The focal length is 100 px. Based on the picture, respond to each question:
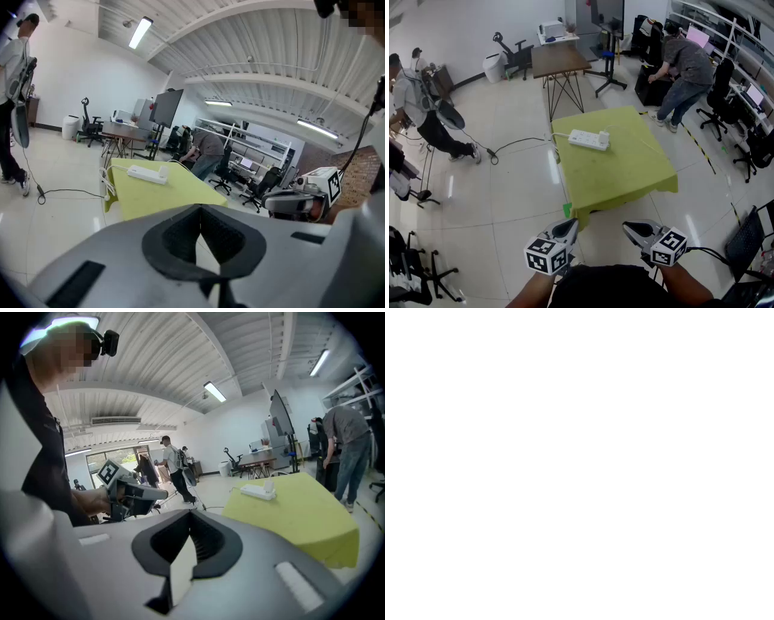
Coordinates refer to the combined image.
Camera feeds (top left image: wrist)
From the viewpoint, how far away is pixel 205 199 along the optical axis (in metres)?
0.575

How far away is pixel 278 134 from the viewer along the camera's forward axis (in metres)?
4.137

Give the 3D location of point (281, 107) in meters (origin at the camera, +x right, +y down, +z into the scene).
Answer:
(2.712, -1.460, 2.310)

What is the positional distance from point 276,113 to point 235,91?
1.571m

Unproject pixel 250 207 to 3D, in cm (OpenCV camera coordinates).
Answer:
(138.7, 130.5, 205.0)

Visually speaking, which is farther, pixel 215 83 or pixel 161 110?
pixel 215 83

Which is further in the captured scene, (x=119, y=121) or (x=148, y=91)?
(x=148, y=91)

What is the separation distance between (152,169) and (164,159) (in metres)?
2.480

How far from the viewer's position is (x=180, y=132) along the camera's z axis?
2898 millimetres

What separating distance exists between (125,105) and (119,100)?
0.721ft

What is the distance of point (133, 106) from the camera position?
2.822 meters

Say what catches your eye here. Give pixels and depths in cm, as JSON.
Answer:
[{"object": "strip", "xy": [146, 174], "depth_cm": 54.4}]

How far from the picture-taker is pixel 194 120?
4.506 m

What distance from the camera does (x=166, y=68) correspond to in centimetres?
296.4

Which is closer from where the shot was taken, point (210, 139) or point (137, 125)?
point (210, 139)

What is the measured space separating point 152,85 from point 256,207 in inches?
188.63

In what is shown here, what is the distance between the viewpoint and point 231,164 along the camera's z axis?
2.955m

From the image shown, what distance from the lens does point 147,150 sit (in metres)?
3.239
